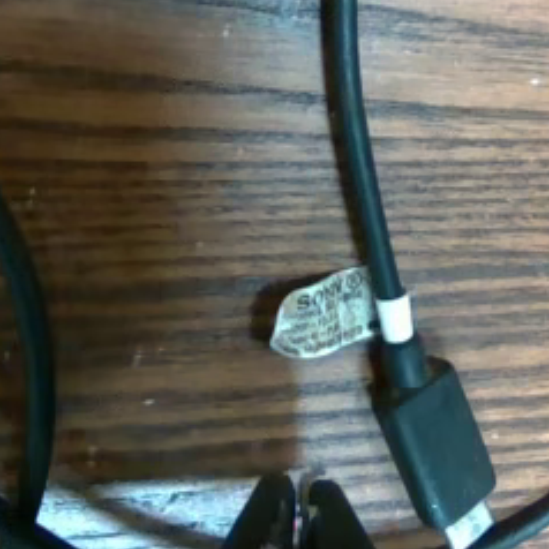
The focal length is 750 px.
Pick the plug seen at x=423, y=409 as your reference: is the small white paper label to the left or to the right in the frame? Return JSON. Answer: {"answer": "left"}
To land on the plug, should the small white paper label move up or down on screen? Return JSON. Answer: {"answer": "down"}
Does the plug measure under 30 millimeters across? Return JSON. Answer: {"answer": true}
